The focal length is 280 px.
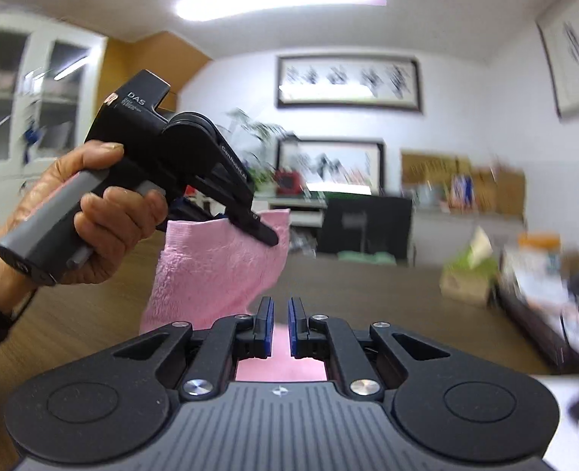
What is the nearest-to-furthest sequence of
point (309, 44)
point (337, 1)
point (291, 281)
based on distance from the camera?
point (291, 281)
point (337, 1)
point (309, 44)

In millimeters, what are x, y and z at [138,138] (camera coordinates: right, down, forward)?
(-101, -66, 164)

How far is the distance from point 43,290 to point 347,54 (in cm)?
238.9

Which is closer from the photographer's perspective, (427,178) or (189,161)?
(189,161)

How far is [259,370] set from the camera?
246 mm

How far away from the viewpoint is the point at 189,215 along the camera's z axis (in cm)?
22.3

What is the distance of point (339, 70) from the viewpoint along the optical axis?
6.439 ft

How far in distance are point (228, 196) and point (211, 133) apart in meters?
0.050

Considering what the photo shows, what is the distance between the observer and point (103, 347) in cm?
26.3

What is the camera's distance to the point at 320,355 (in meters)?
0.092

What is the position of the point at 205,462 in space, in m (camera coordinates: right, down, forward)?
(-0.014, 0.040, 0.036)

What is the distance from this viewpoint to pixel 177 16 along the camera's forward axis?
4.548ft

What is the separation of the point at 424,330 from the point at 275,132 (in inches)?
81.87

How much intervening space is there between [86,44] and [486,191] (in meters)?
2.517

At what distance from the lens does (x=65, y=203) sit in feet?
0.416

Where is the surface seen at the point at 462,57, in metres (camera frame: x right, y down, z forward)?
(1.388, -1.428, 1.612)

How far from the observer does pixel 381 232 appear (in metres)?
1.152

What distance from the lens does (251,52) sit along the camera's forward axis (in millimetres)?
2091

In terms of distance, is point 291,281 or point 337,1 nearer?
point 291,281

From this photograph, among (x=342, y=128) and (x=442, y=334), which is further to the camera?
(x=342, y=128)

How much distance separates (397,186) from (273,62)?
144.7 centimetres

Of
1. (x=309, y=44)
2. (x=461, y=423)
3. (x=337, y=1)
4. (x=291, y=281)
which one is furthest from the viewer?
(x=309, y=44)

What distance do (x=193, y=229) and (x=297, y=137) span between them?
191.4 centimetres
